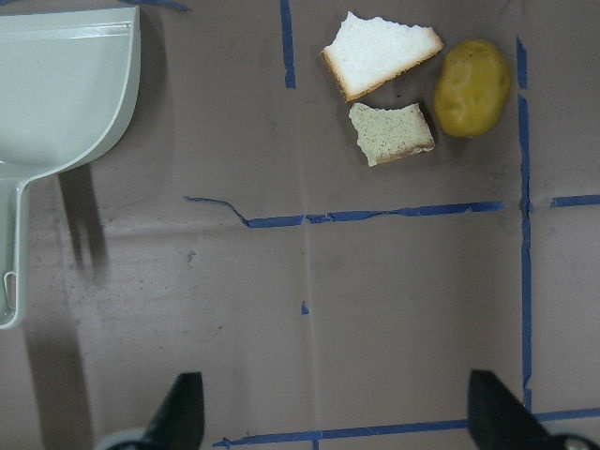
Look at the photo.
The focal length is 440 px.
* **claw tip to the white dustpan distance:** 16.9 inches.
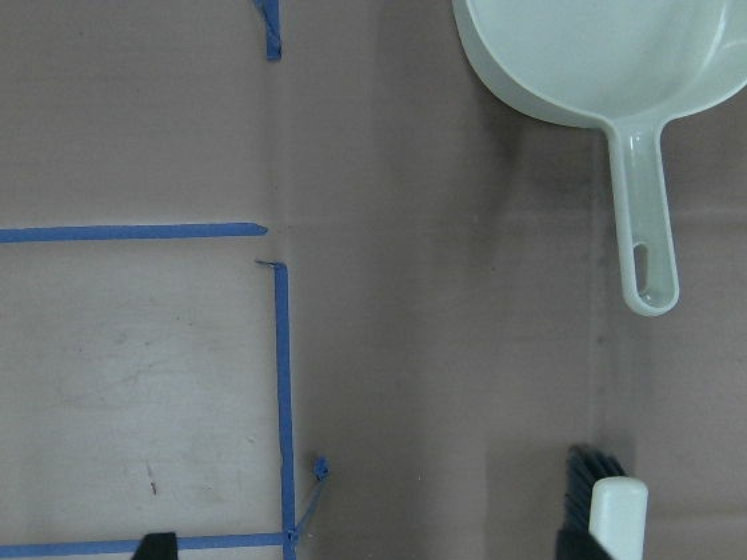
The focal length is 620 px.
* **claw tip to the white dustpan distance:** 17.0 inches.
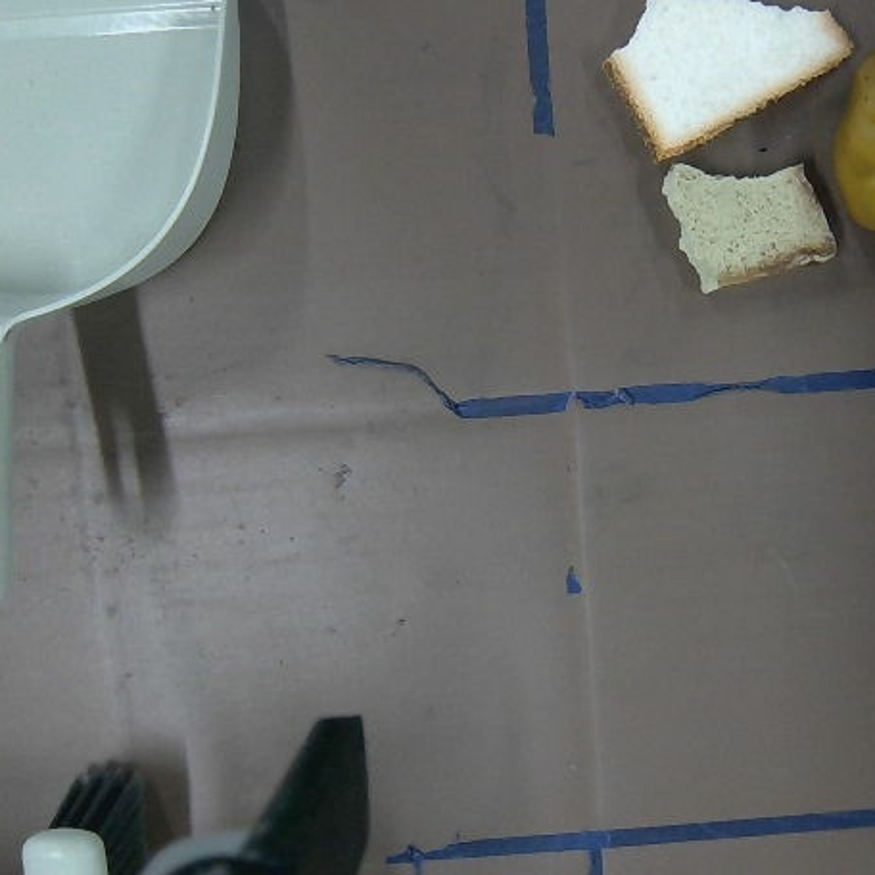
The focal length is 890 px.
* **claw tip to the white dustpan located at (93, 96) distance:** 17.0 inches.
